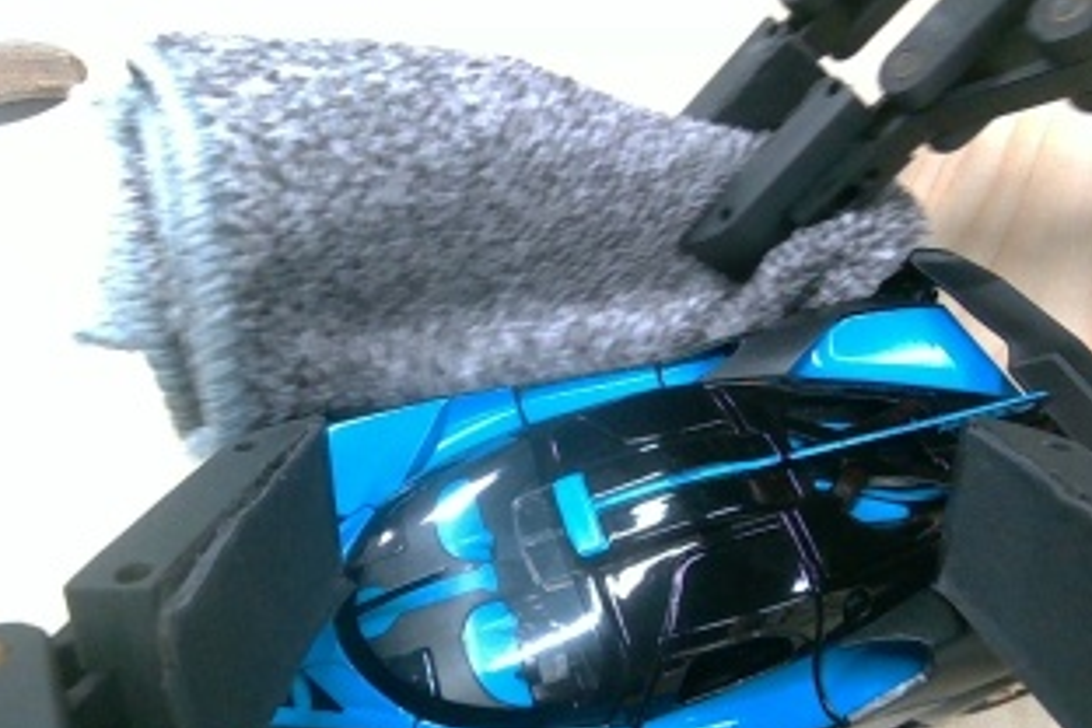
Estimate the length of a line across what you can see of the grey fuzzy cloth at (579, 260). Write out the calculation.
Real size ≈ 12.6 cm
Opposite edges: (118, 238), (883, 275)
Apparent size = sqrt((883 - 118)^2 + (275 - 238)^2) = 766 px
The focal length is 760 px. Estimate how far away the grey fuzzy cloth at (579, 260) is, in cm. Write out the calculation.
Depth = focal length * real size / apparent size = 760 * 12.6 / 766 = 12.5 cm
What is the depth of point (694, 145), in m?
0.14
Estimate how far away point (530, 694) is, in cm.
9.4
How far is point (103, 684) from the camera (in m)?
0.06
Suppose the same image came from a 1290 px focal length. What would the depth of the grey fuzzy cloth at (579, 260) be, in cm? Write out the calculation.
Depth = focal length * real size / apparent size = 1290 * 12.6 / 766 = 21.2 cm
